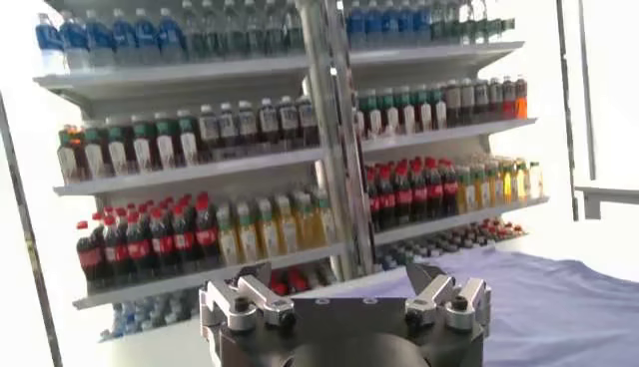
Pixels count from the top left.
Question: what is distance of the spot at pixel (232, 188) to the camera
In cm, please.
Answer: 82.7 centimeters.

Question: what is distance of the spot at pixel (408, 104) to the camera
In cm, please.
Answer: 78.6 centimeters.

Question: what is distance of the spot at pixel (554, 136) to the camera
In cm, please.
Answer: 143.9 centimeters.

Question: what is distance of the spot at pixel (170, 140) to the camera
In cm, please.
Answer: 67.3 centimeters.

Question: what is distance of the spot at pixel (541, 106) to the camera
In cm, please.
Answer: 150.9 centimeters.

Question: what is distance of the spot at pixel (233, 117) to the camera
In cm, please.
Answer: 69.3 centimeters.

